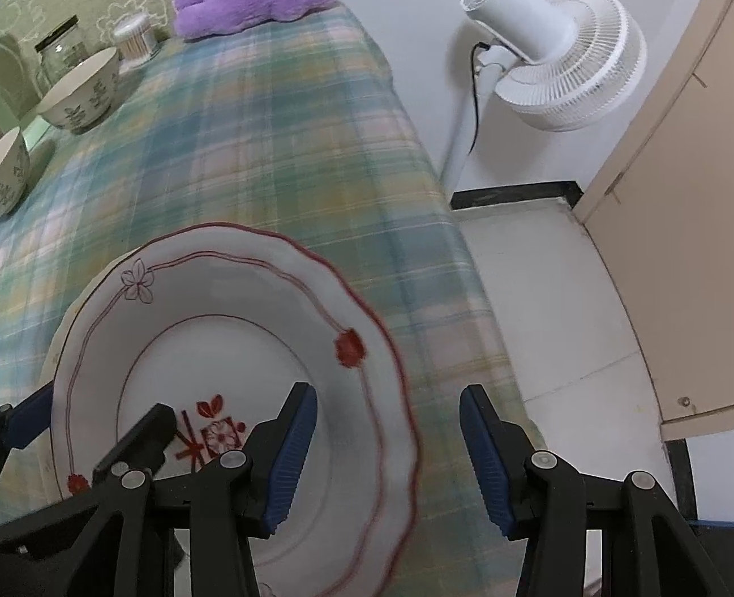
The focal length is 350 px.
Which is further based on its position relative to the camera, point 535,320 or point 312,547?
point 535,320

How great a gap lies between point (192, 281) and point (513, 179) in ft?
3.51

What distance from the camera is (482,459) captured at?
87 millimetres

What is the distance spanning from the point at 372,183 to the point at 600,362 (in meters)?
1.00

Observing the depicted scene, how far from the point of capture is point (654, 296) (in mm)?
787

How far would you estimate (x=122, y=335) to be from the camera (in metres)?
0.14

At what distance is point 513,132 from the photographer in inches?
30.94

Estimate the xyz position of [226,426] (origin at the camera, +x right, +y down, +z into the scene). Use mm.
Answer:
(-62, 55, 135)

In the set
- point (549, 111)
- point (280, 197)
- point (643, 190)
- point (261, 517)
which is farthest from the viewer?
point (643, 190)

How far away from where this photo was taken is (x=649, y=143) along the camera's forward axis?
654 millimetres

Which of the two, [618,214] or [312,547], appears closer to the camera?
[312,547]

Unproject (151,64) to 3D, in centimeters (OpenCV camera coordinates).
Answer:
(-30.5, -32.3, 33.4)

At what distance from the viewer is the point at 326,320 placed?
126 mm

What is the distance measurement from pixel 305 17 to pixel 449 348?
1.512 feet

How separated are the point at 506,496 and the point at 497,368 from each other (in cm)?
11.6

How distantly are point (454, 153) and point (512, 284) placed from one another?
52.0 centimetres

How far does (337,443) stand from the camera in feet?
0.39

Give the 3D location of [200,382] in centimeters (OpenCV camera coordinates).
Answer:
(-7.5, 3.7, 14.0)

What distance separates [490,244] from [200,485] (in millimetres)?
1084

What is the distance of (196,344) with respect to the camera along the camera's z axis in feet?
0.47

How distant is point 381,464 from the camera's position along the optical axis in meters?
0.11

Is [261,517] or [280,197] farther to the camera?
[280,197]

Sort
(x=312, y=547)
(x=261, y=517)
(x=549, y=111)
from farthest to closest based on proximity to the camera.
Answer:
(x=549, y=111) → (x=312, y=547) → (x=261, y=517)
